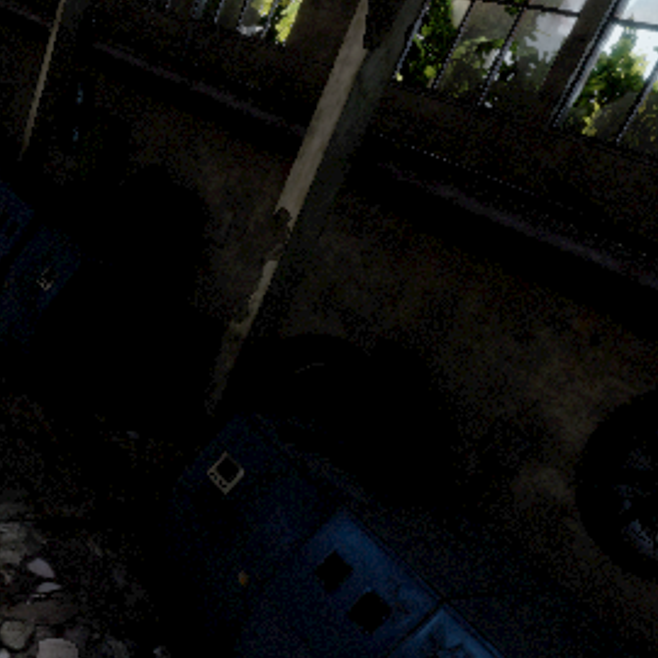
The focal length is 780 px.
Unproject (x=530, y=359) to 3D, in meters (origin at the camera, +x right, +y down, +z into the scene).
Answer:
(2.50, 0.51, 11.08)

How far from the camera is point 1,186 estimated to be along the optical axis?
1118 centimetres

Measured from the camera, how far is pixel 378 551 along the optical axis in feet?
17.5

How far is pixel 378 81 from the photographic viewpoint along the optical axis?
32.9 ft

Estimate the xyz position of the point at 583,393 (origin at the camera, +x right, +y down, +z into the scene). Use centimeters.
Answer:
(300, 90, 1049)

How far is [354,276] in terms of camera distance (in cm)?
1351

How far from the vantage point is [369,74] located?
9891 mm

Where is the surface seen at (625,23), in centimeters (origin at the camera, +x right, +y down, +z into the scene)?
(333, -347, 1124)

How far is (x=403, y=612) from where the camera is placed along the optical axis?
503 centimetres

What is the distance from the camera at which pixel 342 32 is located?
1469 cm

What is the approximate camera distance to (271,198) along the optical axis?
15.3 m

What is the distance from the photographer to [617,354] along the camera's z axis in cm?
1032
